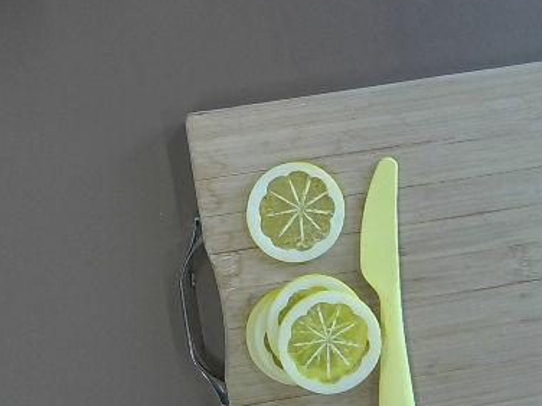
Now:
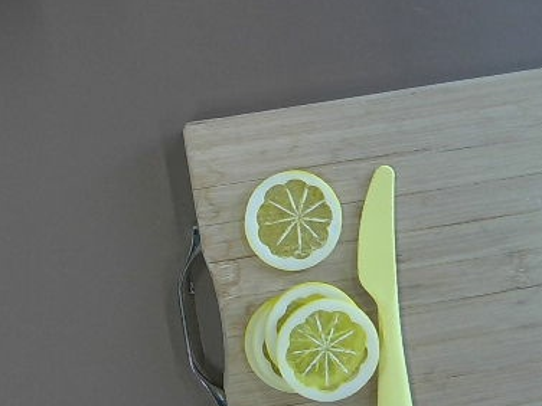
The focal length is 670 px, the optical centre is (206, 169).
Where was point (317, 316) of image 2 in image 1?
[319, 308]
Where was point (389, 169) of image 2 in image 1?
[392, 161]
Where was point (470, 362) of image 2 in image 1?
[472, 355]
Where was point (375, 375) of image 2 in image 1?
[377, 367]
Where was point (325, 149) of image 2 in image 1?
[327, 140]
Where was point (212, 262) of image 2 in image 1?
[214, 254]
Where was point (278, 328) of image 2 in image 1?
[280, 320]
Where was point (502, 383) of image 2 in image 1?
[504, 377]
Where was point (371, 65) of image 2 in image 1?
[374, 57]
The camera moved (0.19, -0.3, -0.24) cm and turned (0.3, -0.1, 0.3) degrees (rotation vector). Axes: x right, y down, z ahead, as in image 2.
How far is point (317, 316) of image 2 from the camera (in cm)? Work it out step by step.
Match in image 1: (319, 308)
Lens distortion: small
With the camera's turn undone = (319, 308) rotated by (-0.3, 0.1, -0.3) degrees = (321, 311)
Parallax in y = 311 - 316 = -5 px, too small to triangulate
Depth ~ 37.9 cm
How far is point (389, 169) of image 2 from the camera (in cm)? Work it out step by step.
Match in image 1: (392, 161)
Lens distortion: small
With the camera's turn undone = (392, 161) rotated by (-0.3, 0.1, -0.3) degrees = (393, 164)
Parallax in y = 164 - 169 = -5 px, too small to triangulate
Depth ~ 40.0 cm
